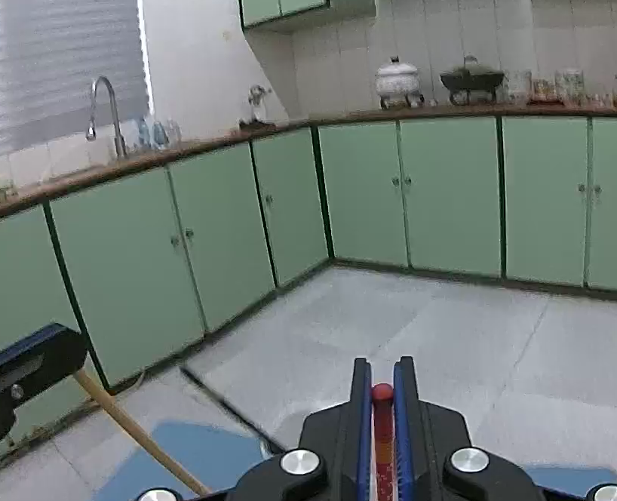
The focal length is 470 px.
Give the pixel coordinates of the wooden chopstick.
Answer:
(140, 437)

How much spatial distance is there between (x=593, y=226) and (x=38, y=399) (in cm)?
209.2

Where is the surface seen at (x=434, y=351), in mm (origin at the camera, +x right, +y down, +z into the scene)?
(426, 348, 1529)

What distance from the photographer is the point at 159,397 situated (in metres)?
1.517

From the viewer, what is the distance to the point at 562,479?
1.237 feet

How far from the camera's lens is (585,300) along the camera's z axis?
162.7 centimetres

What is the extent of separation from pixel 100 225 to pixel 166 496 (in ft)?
5.062

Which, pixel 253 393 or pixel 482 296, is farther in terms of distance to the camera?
pixel 482 296

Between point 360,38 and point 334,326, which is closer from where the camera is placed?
point 334,326

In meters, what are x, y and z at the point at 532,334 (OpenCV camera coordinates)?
(0.792, 0.304, 1.498)

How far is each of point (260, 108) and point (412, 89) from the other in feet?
2.910

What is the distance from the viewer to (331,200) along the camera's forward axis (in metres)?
2.324

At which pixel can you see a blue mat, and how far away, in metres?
(201, 456), 0.520 metres

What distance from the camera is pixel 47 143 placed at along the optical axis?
1.720 m

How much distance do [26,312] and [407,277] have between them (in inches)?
64.94

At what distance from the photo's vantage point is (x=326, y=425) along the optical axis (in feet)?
0.302

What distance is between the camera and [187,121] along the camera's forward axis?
7.430 feet

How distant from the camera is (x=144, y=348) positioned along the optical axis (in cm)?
161.2
